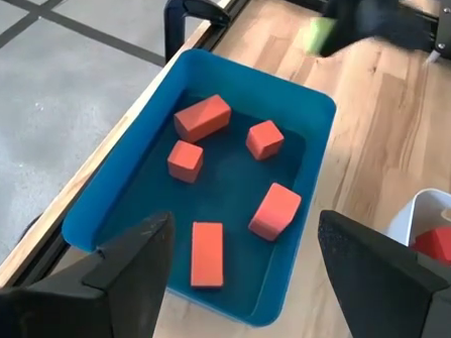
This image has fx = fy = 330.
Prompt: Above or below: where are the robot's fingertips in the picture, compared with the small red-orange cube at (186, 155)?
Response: below

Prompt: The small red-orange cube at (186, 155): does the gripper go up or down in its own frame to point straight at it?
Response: down

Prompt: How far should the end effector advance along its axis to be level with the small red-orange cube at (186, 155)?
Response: 22.9 centimetres

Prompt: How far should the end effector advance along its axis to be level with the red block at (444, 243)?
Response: 15.1 centimetres

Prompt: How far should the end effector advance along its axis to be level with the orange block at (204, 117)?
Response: 27.1 centimetres

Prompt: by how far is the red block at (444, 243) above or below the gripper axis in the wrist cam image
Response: 10.4 centimetres down

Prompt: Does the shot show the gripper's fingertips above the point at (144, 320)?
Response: yes

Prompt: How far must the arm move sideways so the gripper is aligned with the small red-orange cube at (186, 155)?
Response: 5.0 centimetres to the left

